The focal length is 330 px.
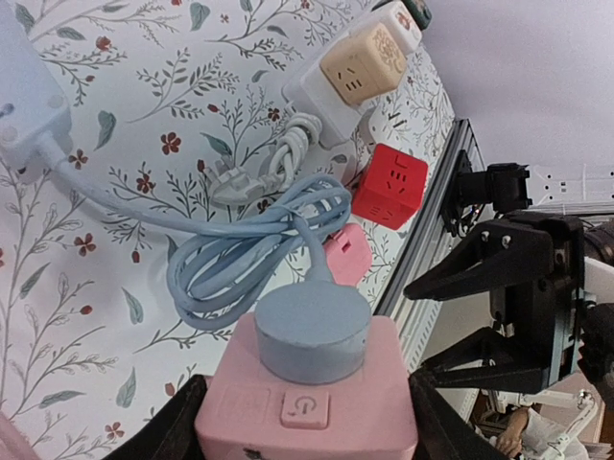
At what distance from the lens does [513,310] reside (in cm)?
18.0

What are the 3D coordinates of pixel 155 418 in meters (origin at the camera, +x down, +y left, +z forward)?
(0.048, 0.037, 0.065)

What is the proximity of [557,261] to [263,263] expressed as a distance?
0.167 meters

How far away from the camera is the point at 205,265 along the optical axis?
17.7 cm

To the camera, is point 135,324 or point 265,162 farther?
point 265,162

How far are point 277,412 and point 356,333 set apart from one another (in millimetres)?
30

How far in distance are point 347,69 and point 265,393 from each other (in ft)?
0.900

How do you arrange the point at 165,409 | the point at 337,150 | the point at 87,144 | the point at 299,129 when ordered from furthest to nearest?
the point at 337,150 > the point at 299,129 > the point at 87,144 > the point at 165,409

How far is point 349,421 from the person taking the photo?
0.240 feet

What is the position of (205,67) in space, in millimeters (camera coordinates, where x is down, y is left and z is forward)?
(-129, 80, 238)

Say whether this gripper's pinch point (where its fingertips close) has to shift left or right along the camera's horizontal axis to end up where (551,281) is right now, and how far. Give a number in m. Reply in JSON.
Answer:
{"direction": "right", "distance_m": 0.129}

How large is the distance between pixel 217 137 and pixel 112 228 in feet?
0.352

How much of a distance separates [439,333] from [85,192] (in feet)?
1.763

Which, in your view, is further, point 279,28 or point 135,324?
point 279,28

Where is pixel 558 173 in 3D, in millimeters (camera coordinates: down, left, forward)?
(-84, -414, 418)

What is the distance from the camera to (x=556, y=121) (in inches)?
21.92

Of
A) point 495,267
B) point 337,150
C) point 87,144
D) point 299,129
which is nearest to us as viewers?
point 495,267

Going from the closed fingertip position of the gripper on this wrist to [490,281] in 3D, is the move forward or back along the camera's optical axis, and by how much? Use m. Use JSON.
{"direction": "forward", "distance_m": 0.049}

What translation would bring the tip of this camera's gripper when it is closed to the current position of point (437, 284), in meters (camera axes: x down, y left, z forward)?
(-0.023, -0.066, 0.059)

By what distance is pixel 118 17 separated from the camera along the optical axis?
0.184 meters

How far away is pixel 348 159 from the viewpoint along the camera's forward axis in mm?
355

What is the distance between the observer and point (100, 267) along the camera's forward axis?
0.181 metres

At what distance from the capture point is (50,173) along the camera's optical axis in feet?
0.525

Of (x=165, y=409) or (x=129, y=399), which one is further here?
(x=129, y=399)

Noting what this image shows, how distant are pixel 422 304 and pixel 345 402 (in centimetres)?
42.3

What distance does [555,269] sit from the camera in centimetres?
14.0

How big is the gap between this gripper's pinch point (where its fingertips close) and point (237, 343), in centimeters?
2.7
